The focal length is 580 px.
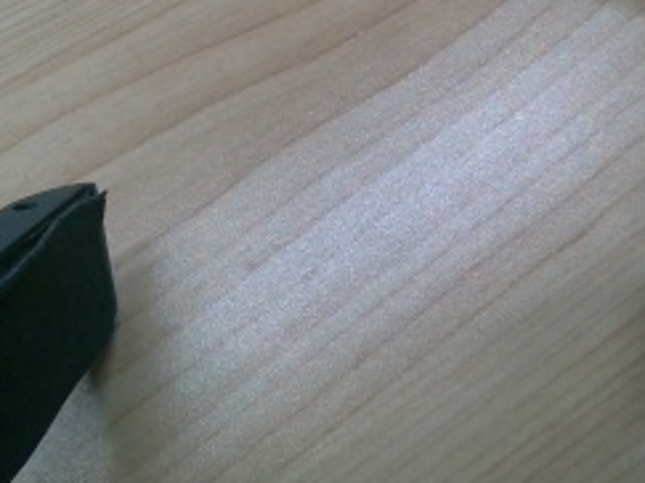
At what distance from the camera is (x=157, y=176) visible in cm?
10.9

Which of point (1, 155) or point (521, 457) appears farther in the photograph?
point (1, 155)

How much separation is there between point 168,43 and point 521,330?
0.09 metres

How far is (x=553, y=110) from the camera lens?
11.0 centimetres

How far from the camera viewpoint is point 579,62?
4.46 inches

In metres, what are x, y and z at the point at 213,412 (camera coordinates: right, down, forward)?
(-0.017, 0.027, 0.095)

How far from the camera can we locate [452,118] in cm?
11.0

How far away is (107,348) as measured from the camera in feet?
0.33

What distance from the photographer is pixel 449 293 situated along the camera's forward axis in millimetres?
99

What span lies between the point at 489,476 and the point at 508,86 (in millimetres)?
72

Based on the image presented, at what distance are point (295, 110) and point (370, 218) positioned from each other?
2.7 centimetres

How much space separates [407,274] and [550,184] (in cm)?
3.3

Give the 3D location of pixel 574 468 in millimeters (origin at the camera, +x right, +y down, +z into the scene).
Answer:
(40, 35, 89)

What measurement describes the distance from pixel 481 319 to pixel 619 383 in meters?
0.02

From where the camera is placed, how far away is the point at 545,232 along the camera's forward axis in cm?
10.2

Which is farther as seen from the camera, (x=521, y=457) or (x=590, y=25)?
(x=590, y=25)

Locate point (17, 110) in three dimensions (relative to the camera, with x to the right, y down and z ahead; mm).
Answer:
(-60, -26, 115)

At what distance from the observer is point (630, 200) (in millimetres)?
103

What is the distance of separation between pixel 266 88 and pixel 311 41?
15 millimetres

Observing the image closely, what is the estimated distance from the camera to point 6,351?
0.07m
